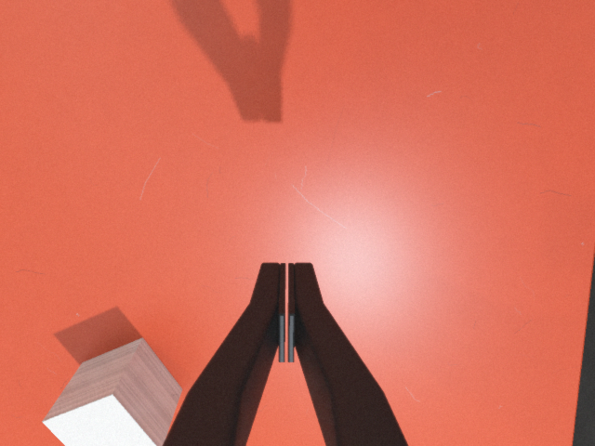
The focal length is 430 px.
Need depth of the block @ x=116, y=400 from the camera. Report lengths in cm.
21.5 centimetres
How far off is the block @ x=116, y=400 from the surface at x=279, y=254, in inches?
4.3 inches
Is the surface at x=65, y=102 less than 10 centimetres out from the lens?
No
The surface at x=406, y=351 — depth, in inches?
10.1 inches
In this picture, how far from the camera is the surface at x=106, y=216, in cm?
22.3 centimetres
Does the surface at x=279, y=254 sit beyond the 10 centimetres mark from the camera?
Yes
